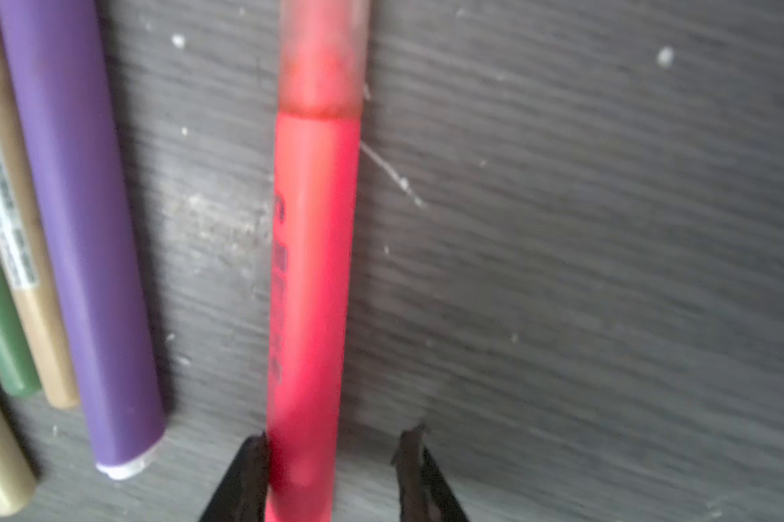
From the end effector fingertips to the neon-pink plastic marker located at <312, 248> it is 0.046 m.
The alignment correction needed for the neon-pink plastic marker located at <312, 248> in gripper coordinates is 0.004 m to the left and 0.045 m up.
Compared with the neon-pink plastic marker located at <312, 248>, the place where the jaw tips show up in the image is lower.
